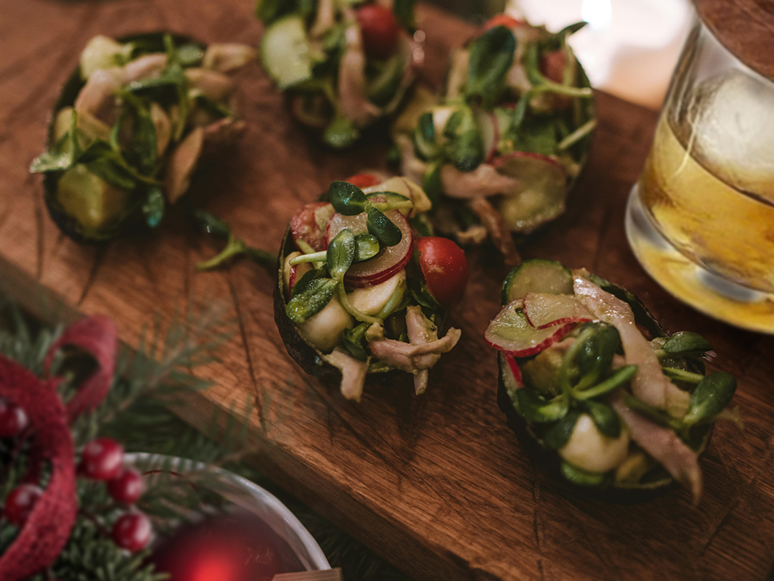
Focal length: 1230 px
Between the stuffed avocado half located at (603,384) and the lit tealight candle, the nearer to the camera turns out to be the stuffed avocado half.
The picture puts the avocado half located at (553,460) at a depth of 0.39 m.
The large ice cube has a depth from the camera of 0.44 m.
The estimated depth of the shredded chicken piece located at (630,341) from the camera is 0.39 m.
Relative to the camera, the surface at (152,163) sits at a depth of 0.45 m.
The estimated depth of the surface at (738,22) from the camera is 0.40 m.
